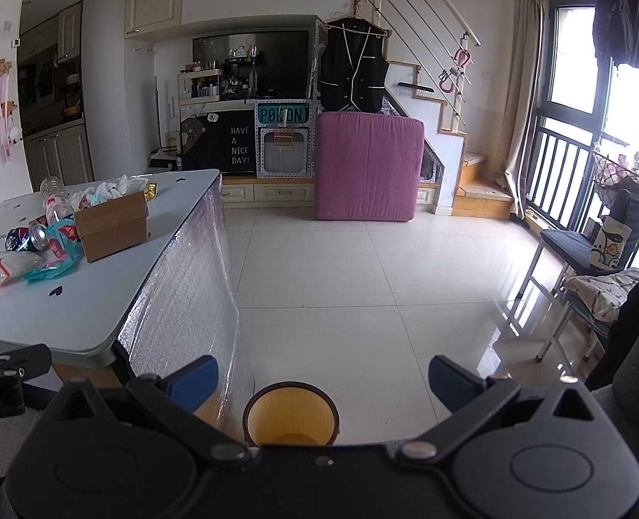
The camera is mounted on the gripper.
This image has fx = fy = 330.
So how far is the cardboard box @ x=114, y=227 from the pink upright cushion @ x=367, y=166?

I get 189cm.

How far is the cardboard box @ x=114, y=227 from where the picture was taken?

The depth is 45cm.

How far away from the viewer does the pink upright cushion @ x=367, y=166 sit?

Maybe 213cm.

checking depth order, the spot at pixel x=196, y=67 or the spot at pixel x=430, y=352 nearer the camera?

The spot at pixel x=430, y=352 is closer to the camera.

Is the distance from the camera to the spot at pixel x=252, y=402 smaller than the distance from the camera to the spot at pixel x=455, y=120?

Yes.

